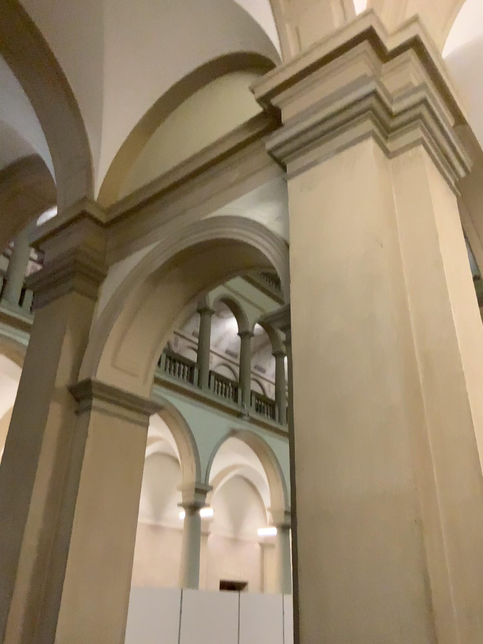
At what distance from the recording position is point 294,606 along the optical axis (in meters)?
2.21

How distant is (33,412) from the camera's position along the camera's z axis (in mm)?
4039

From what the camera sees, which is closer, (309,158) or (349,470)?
(349,470)

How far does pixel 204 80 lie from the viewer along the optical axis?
4.72m

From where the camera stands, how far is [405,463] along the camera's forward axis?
208 centimetres

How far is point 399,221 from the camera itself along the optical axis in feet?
9.18

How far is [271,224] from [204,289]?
1.13m

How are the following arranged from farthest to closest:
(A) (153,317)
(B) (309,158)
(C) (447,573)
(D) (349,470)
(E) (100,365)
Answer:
1. (A) (153,317)
2. (E) (100,365)
3. (B) (309,158)
4. (D) (349,470)
5. (C) (447,573)

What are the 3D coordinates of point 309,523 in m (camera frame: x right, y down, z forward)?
(0.28, 0.84, 2.22)

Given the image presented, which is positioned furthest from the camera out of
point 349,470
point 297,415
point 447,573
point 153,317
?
point 153,317

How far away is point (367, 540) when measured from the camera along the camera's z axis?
80.9 inches

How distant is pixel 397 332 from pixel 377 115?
4.22 ft

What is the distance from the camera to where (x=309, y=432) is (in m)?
2.40

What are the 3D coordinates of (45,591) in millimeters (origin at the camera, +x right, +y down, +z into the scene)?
(-1260, 1731, 3449)

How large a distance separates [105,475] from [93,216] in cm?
221

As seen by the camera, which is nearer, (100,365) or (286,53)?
(286,53)

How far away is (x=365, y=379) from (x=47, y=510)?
2.51 metres

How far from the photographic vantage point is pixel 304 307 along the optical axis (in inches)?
107

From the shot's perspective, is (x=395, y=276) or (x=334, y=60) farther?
(x=334, y=60)

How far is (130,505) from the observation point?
3.97 meters

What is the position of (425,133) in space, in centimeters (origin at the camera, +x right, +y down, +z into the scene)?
(105, -107, 310)

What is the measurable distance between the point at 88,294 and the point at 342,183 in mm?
2396

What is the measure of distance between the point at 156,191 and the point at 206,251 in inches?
28.3
